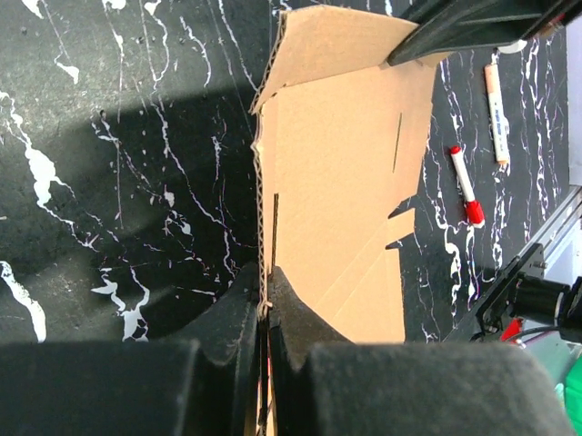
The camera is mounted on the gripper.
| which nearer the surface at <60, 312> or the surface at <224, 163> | surface at <60, 312> |
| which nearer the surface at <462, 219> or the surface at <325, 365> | surface at <325, 365> |
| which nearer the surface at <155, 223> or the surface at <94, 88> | surface at <94, 88> |
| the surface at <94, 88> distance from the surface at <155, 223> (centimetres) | 8.0 |
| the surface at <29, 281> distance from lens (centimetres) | 18.9 |
